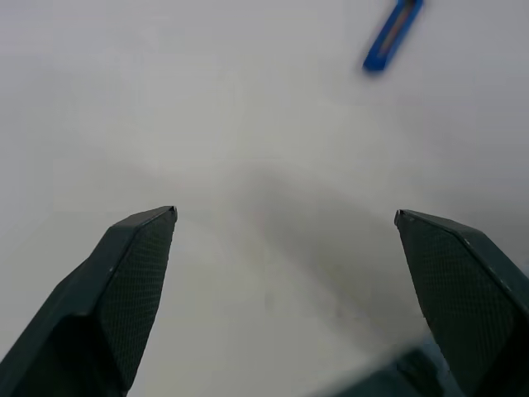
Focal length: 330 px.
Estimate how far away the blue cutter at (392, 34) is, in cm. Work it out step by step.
True size: about 1.4 cm
Edges: (382, 28), (402, 40)
Size in the image = sqrt((402 - 382)^2 + (40 - 28)^2) = 23 px
Distance from the camera = focal length * true size / size in the image = 330 * 1.4 / 23 = 20.1 cm
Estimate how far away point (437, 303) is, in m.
0.078
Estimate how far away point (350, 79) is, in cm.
19.4
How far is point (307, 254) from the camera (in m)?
0.152
